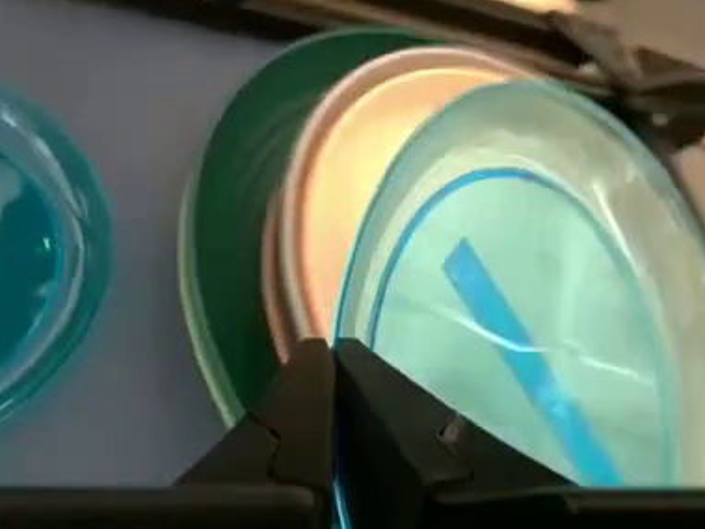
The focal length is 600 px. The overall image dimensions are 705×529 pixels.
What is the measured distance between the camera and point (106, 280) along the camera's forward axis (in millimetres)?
221

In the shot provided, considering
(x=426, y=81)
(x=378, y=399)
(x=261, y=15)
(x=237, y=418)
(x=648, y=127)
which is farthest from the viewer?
(x=648, y=127)

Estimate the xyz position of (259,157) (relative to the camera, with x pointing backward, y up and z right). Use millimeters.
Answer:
(-232, 41, -36)

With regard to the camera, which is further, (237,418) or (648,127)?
(648,127)

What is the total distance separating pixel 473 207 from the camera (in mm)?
205

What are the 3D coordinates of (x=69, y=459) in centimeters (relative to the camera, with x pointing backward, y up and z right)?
(-18.7, -6.4, -9.2)

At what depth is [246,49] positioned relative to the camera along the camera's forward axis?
1.053ft

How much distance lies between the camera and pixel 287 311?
0.577 feet

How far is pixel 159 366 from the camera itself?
0.22 metres

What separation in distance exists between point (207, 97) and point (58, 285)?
0.415 ft

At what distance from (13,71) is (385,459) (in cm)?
25.6

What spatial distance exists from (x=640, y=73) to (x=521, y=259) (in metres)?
0.30

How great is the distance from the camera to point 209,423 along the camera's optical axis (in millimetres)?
215

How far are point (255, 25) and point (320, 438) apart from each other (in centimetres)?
30.4

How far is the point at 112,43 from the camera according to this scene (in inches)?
11.07

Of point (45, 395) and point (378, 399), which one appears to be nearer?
point (378, 399)

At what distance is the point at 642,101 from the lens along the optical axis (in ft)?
1.44

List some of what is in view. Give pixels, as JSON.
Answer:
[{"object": "plate", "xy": [545, 330]}]
